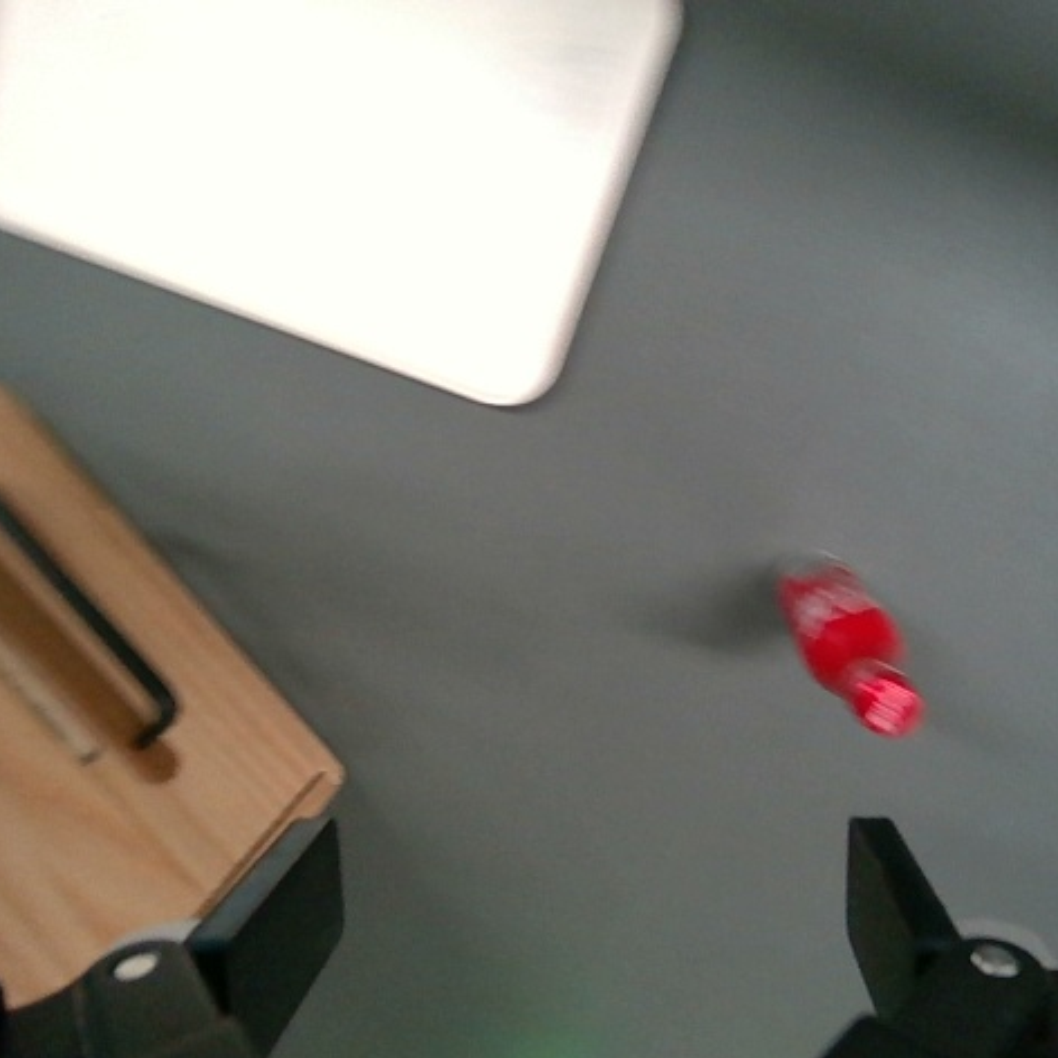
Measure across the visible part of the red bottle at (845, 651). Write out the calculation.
Real size ≈ 5.0 cm
Edges: (814, 673), (892, 621)
Size in pixels = √((892 - 814)² + (673 - 621)²) = 94 px
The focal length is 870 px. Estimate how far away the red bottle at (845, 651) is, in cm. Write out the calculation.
Depth = focal length × real size / size in pixels = 870 × 5.0 / 94 = 46.3 cm
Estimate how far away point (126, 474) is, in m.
0.57
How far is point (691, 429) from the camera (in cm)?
55.2
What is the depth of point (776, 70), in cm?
50.4
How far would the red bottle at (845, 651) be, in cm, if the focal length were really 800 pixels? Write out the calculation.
Depth = focal length × real size / size in pixels = 800 × 5.0 / 94 = 42.6 cm
